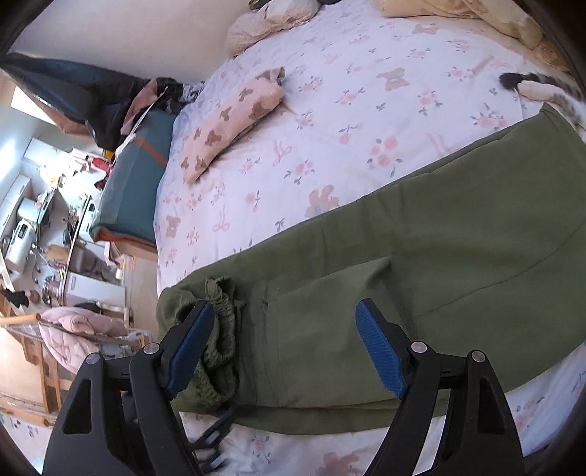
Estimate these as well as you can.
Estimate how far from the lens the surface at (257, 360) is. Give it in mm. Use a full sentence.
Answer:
Measured from the camera, the surface at (257, 360) is 261 mm away.
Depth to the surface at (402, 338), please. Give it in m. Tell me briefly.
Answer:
The surface at (402, 338) is at a depth of 0.077 m.
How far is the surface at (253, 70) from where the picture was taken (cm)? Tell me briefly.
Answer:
The surface at (253, 70) sits 66.0 cm from the camera.
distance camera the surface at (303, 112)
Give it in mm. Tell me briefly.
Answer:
The depth of the surface at (303, 112) is 375 mm.
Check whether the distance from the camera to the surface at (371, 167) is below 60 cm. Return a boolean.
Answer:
True
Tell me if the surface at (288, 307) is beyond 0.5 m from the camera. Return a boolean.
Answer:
False
